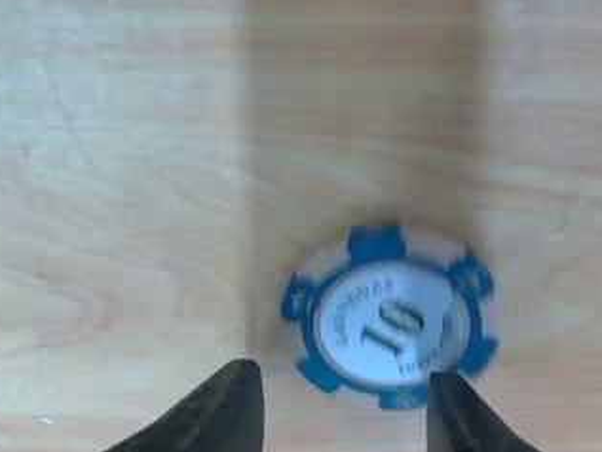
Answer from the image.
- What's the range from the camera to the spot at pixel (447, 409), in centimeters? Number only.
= 11.3
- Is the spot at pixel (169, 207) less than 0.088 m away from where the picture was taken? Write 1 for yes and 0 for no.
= 0
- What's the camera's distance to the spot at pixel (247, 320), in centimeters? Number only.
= 15.0
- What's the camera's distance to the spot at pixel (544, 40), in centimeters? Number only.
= 12.1
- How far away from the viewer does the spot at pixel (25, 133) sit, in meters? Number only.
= 0.133
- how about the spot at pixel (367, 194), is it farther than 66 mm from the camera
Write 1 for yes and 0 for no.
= 1
